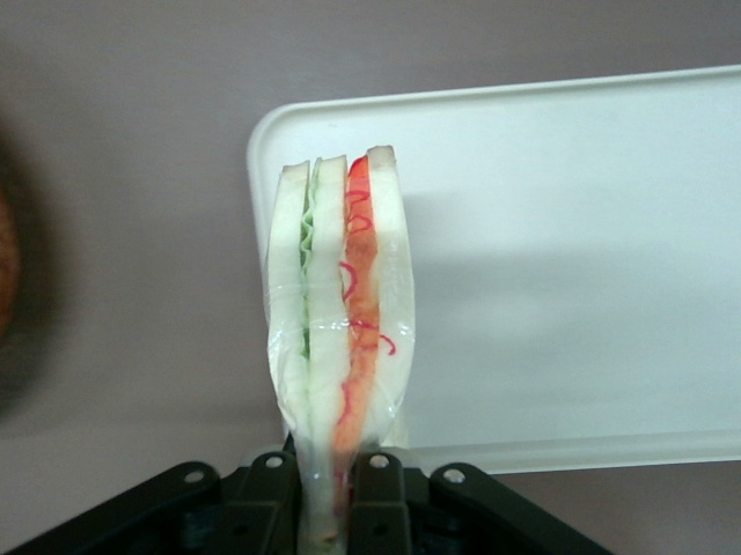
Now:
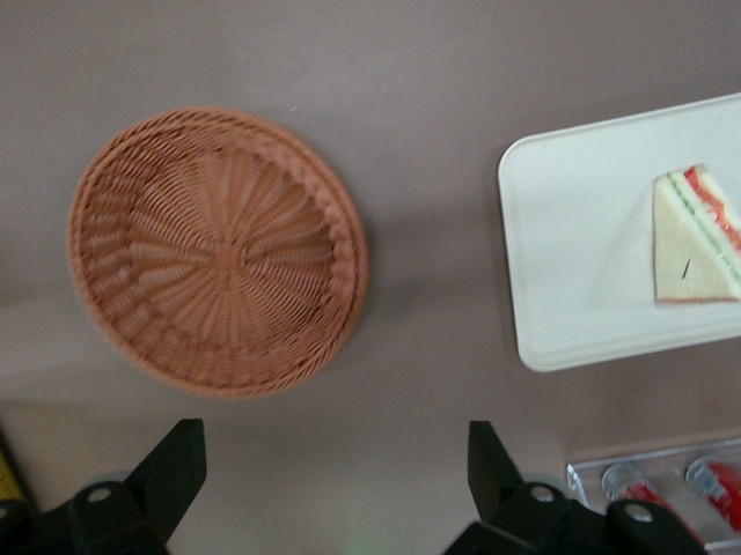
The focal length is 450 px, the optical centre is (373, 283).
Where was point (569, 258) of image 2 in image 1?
hidden
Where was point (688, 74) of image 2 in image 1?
[556, 40]
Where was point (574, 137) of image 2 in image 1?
[375, 118]
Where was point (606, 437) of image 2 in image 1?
out of view
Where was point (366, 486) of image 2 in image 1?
out of view
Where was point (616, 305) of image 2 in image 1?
[444, 395]
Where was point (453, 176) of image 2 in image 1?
[184, 159]
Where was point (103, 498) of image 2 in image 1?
on the gripper
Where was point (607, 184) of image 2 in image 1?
[428, 201]
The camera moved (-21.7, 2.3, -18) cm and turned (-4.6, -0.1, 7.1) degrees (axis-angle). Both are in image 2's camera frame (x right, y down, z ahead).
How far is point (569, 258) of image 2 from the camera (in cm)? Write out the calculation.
Match in image 1: hidden, so can't triangulate
Depth by eye ≈ 49.3 cm
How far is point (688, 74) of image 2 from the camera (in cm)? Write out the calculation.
Match in image 1: (556, 40)
Lens distortion: small
With the camera's turn undone = (556, 40) rotated by (4.6, 0.1, -7.1) degrees = (531, -31)
Parallax in x = 531 - 688 = -157 px
Pixels from centre = 531 - 373 = 158 px
Depth = (focal length * move right - pixels from centre * move ahead) / parallax = (450 * (-21.7) - 158 * (-18)) / (-157) = (-9765 - (-2844)) / (-157) = -6921 / (-157) = 44.1 cm
